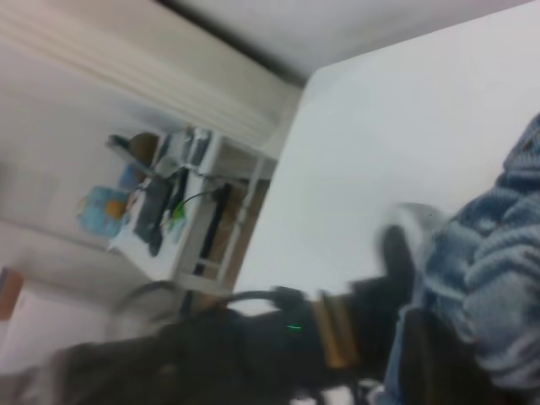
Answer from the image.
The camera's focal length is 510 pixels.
**Question:** Depth to point (456, 148), please.
**Answer:** Approx. 50.2 cm

**Question:** Point (363, 138) or point (451, 152): which one is farther away from the camera?
**Answer:** Point (363, 138)

**Question:** I want to know how far point (435, 169) is from the camera.
**Answer:** Approx. 51.5 cm

**Question:** How far away from the viewer does point (37, 307) sit?
**Answer:** Approx. 266.5 cm

**Question:** i need the depth for point (38, 337)
**Answer:** Approx. 266.6 cm

**Question:** Camera-to-point (497, 83) range?
**Answer:** Approx. 48.8 cm

